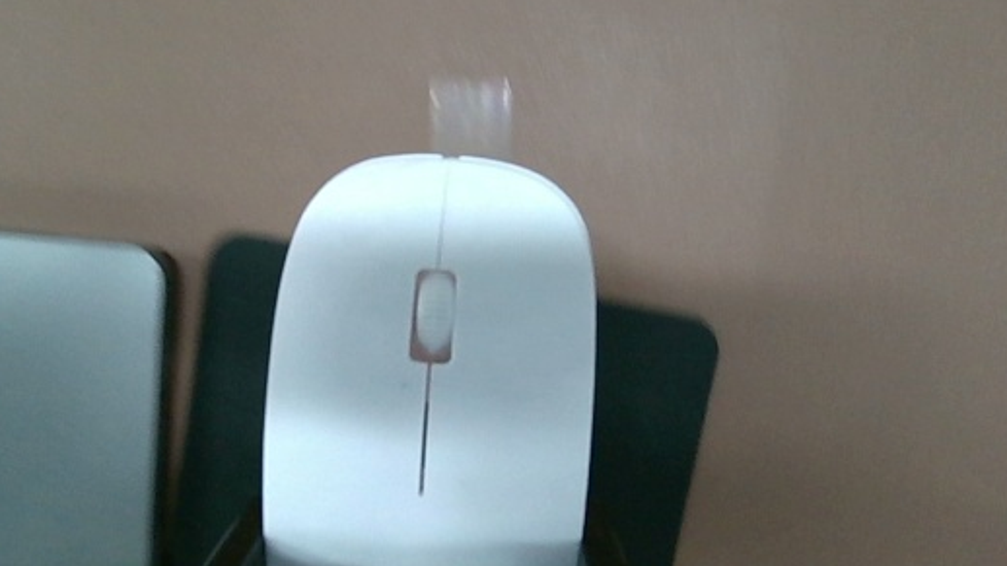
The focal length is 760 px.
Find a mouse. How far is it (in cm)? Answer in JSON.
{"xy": [432, 374], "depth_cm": 13.2}
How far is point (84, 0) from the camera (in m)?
0.240
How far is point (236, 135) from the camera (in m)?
0.240
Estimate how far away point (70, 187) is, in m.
0.245
